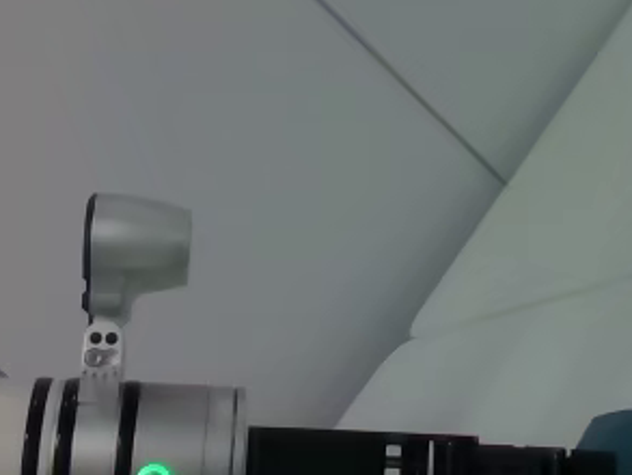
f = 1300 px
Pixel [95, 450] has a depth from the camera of 52.9 cm.
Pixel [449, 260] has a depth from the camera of 110.8 cm.
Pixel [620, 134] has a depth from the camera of 95.6 cm.
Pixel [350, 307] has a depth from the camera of 107.2 cm.
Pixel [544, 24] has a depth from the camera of 118.5 cm.
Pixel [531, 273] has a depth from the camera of 89.0 cm.
